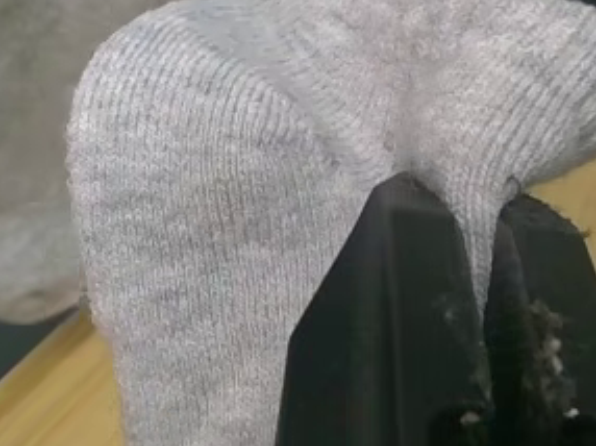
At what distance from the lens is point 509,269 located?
0.251ft

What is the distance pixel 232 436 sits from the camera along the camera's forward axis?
3.88 inches

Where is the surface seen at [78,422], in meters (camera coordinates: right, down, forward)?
(-0.083, 0.074, 0.327)

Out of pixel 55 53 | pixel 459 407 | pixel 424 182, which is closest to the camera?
pixel 459 407

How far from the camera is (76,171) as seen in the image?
9.9 centimetres

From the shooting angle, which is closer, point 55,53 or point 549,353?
point 549,353

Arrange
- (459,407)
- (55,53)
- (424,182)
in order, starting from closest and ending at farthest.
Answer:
1. (459,407)
2. (424,182)
3. (55,53)

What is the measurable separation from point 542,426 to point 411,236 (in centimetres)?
2.4

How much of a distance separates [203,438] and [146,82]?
4.2 cm

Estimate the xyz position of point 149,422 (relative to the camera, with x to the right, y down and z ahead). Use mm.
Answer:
(-17, 23, 100)

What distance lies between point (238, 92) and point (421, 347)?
0.05m

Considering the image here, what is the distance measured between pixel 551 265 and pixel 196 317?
4.3cm

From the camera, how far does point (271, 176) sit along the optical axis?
0.10 m

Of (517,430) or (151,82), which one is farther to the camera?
(151,82)

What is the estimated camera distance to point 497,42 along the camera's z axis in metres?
0.10

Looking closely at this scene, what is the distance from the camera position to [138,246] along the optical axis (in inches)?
3.85

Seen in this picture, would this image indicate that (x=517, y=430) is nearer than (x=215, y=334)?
Yes

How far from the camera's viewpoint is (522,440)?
0.212 ft

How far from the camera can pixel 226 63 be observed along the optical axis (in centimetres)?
10.5

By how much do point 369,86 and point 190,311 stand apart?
3.7 cm

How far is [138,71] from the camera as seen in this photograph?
0.10 metres

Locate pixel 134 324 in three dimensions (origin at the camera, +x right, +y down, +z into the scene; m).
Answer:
(-0.019, 0.011, 0.098)

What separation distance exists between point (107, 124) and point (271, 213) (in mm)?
22
